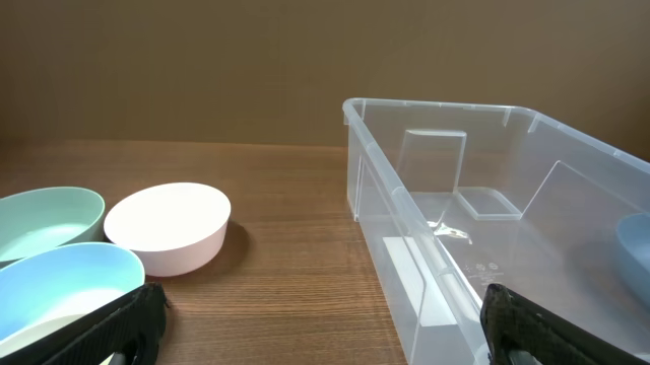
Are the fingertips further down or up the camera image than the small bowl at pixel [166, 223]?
In the camera image, the fingertips appear further down.
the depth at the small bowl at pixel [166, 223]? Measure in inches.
15.2 inches or so.
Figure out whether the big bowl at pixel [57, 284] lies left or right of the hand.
Left, judging by the image.
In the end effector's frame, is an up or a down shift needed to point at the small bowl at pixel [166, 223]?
Go down.
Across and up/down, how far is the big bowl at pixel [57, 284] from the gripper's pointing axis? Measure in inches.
Move 9.1 inches left and 5.1 inches down.
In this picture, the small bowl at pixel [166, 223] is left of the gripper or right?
Hmm, left.
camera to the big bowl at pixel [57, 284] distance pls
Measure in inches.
11.1 inches, roughly.
